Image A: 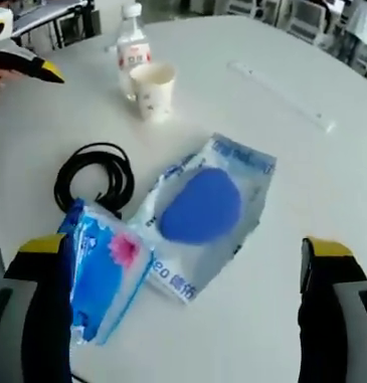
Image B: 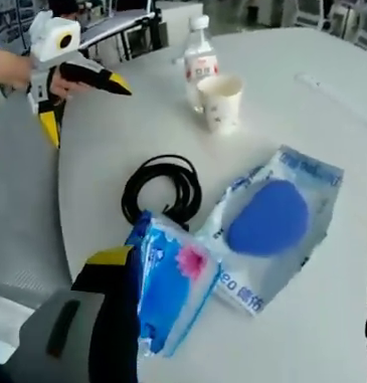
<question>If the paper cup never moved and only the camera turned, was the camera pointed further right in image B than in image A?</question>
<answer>no</answer>
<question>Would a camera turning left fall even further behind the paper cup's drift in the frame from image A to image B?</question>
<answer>yes</answer>
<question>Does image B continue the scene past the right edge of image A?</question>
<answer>no</answer>
